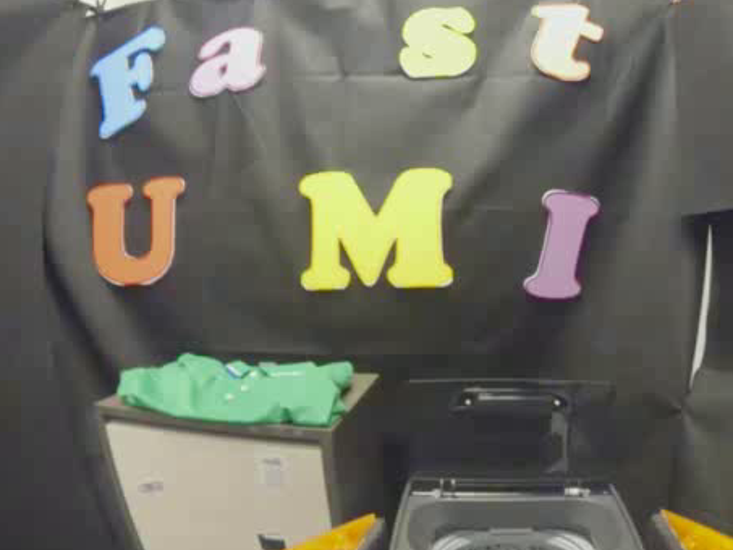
Q: Who's farther from the camera here, the point at [605, 162] or the folded green garment located at [237, 389]?
A: In this photo, of the point at [605, 162] and the folded green garment located at [237, 389], the more distant one is the point at [605, 162].
Q: Next: the pale cabinet located at [224, 502] or the point at [484, 432], which is closer to the camera?
A: In the comparison between the pale cabinet located at [224, 502] and the point at [484, 432], the closer to the camera is the pale cabinet located at [224, 502].
Q: how far between the pale cabinet located at [224, 502] and the folded green garment located at [237, 389]
I need it in cm.
A: The 3D distance between the pale cabinet located at [224, 502] and the folded green garment located at [237, 389] comes to 19.0cm.
Q: Does the point at [241, 529] or the point at [224, 258] sit farther from the camera?
A: Between the point at [224, 258] and the point at [241, 529], the one that lies farther from the camera is the point at [224, 258].
Q: please estimate depth for the point at [326, 321]
I need it in cm.
A: The z-distance from the camera to the point at [326, 321] is 123.9cm.
Q: What distance is the point at [421, 156] from the camera at, in cm?
A: The scene depth at the point at [421, 156] is 119.4cm.
Q: If I'm looking through this camera, how far away is the point at [487, 123], in cm?
A: In camera coordinates, the point at [487, 123] has a depth of 115.6cm.
